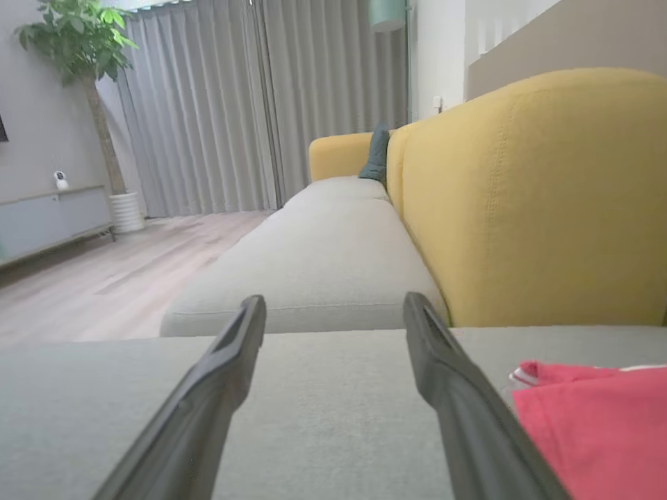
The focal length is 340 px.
Operator: Determine whether pixel x=630, y=436 is positioned farther from the camera than pixel x=340, y=129.
[A] Yes
[B] No
Robot: [B] No
Operator: Quick one: depth of pixel x=515, y=439?
[A] 41 millimeters
[B] 60 millimeters
Robot: [B] 60 millimeters
Operator: Distance of pixel x=23, y=218 from the lens?
[A] 2135 millimeters
[B] 448 millimeters
[C] 978 millimeters
Robot: [A] 2135 millimeters
